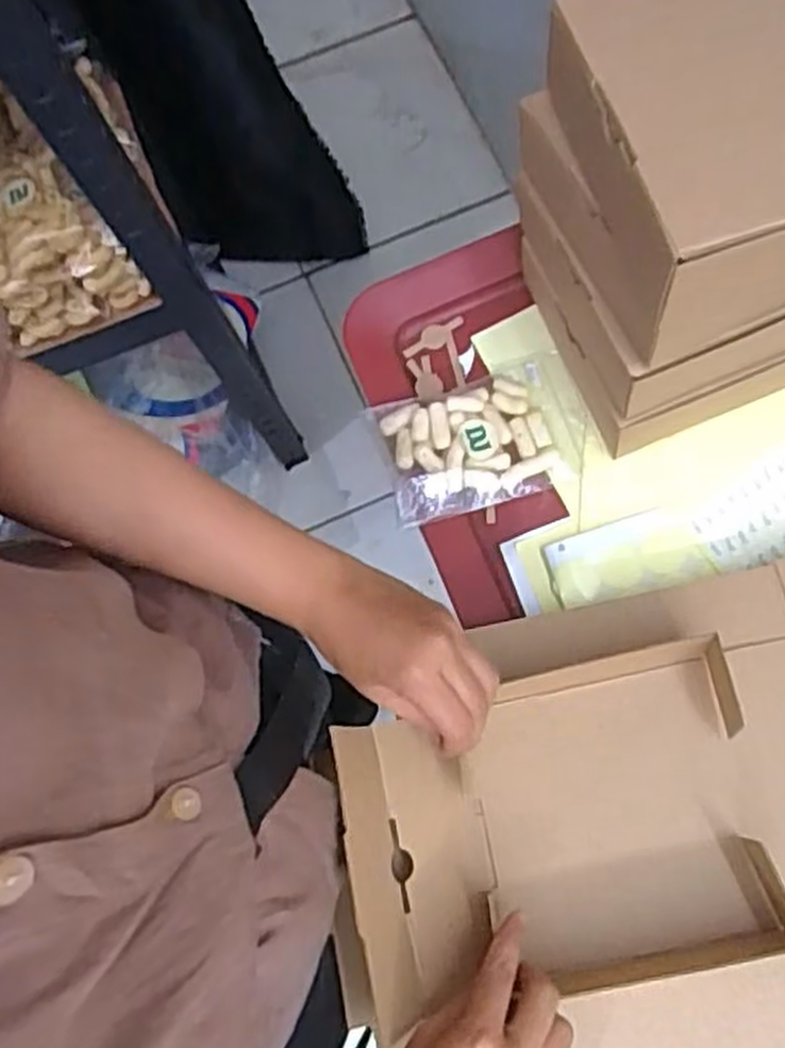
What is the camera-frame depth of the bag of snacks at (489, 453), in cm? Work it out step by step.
Opposite edges: (397, 489), (580, 426)
Real size parallel to the image plane ≈ 13.2 cm
Apparent size = √((580 − 397)² + (489 − 426)²) = 194 px
Focal length ≈ 840 px
Distance = focal length × real size / apparent size = 840 × 13.2 / 194 = 57.2 cm
